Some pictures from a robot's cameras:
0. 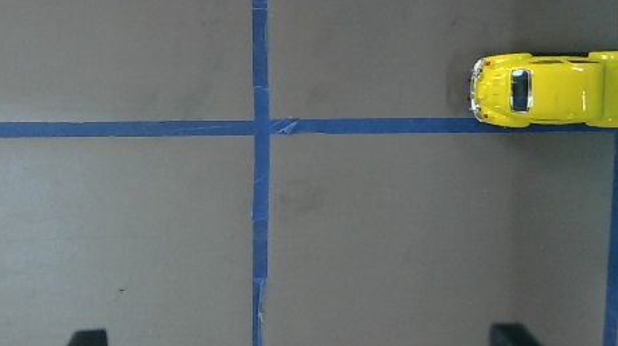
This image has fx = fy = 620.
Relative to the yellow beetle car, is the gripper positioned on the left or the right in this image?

Left.

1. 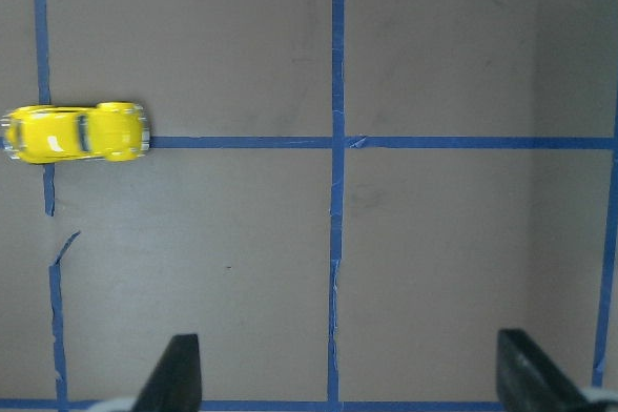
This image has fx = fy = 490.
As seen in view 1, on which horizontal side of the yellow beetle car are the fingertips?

Right.

